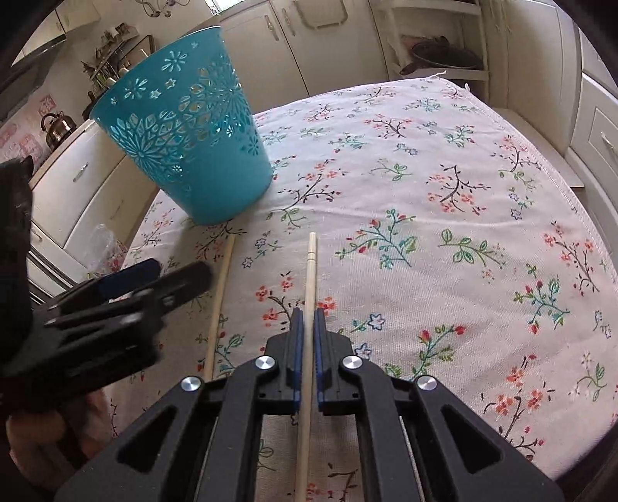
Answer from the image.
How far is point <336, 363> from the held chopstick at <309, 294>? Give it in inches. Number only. 2.3
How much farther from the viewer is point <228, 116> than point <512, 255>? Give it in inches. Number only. 1.7
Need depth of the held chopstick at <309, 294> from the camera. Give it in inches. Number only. 5.3
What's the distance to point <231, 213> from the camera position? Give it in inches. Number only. 8.1
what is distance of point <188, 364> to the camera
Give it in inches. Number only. 5.4
